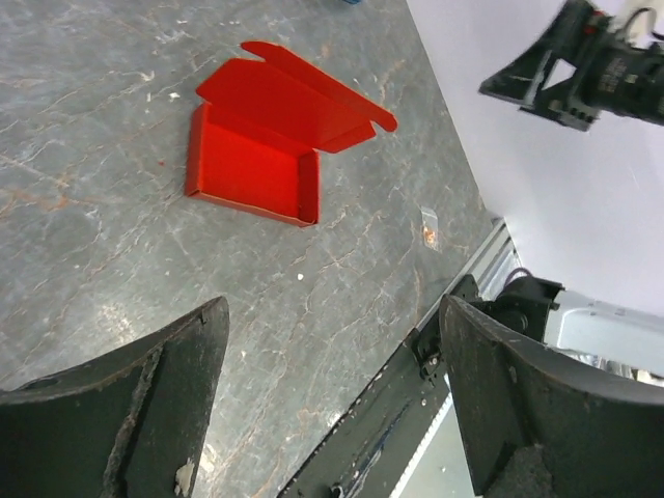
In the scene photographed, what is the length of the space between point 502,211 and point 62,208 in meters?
0.728

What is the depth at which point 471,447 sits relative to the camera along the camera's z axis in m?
0.113

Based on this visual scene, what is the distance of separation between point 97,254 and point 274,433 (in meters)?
0.214

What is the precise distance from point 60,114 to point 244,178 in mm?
150

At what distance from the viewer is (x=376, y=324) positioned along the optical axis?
48.8 cm

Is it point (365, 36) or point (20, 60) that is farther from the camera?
point (365, 36)

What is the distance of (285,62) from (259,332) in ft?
0.750

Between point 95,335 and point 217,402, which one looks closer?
point 95,335

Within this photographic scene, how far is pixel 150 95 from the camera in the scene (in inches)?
13.28

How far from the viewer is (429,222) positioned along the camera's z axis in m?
0.611

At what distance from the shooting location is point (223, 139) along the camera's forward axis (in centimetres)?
37.8

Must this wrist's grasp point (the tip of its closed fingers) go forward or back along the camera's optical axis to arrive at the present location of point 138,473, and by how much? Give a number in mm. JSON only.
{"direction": "back", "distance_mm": 68}

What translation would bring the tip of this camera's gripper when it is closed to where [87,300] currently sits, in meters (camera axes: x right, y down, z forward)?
(-0.172, 0.016, 0.132)

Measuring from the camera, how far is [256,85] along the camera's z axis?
31.7 centimetres

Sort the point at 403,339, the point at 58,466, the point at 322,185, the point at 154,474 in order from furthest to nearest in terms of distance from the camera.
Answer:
the point at 403,339 > the point at 322,185 > the point at 154,474 > the point at 58,466

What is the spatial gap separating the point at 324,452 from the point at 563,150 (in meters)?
0.609

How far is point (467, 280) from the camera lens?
649 mm

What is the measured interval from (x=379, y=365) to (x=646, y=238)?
0.533 m

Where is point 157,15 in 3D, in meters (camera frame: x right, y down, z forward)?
(-0.159, -0.206, 0.352)

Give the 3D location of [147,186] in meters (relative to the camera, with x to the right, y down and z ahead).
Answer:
(-0.152, -0.051, 0.323)

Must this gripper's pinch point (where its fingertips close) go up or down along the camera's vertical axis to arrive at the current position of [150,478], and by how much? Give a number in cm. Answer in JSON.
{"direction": "down", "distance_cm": 3.0}

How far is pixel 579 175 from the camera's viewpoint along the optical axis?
2.254 ft

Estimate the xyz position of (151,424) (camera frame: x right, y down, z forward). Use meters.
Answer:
(-0.040, 0.038, 0.087)

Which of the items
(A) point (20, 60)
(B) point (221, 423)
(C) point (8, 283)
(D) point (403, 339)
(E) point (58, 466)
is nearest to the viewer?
(E) point (58, 466)

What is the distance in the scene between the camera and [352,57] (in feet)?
1.785

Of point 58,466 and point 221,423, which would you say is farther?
point 221,423

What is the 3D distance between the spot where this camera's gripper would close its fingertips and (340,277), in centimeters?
31.0
